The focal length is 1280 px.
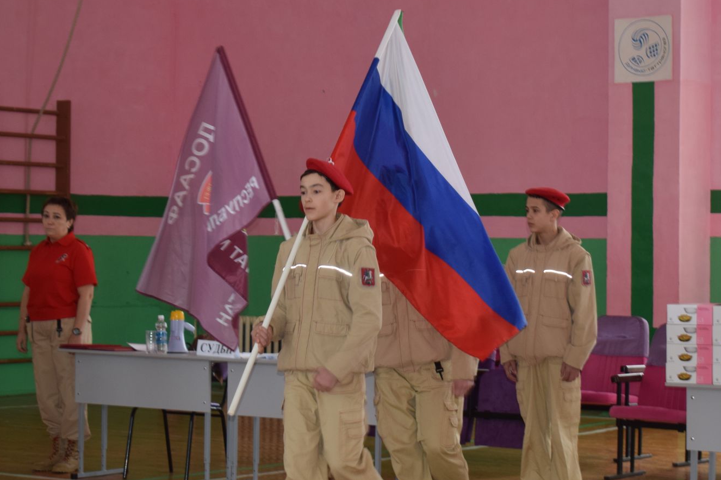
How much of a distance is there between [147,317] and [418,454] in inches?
324

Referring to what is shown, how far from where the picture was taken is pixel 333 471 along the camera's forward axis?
4.62 metres

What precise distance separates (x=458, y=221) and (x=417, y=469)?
42.4 inches

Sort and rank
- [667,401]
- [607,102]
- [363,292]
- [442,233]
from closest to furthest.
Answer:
[363,292]
[442,233]
[667,401]
[607,102]

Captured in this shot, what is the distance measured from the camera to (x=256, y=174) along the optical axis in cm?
626

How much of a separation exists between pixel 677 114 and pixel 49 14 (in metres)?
5.96

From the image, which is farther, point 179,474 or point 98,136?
point 98,136

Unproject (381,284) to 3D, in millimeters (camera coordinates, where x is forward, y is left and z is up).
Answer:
(5242, -86, -181)

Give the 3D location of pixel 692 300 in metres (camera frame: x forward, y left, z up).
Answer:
(10.41, -2.73, -0.50)

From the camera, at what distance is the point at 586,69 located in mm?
10842

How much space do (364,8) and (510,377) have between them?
6721 mm

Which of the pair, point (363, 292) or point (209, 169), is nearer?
point (363, 292)

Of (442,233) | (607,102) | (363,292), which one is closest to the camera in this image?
(363,292)

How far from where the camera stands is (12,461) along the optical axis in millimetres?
7880

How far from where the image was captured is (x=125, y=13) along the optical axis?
12.8 metres

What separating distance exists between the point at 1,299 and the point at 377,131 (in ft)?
23.9

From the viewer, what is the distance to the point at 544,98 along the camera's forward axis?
11079 millimetres

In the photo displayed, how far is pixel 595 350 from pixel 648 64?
2726 mm

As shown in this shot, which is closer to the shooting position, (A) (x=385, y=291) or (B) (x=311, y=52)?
(A) (x=385, y=291)

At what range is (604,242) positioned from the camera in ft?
35.2

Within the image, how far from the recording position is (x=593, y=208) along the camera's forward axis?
10774mm

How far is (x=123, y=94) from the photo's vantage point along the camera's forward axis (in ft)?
42.0

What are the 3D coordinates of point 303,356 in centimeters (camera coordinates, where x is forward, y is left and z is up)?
(463, 20, -42)
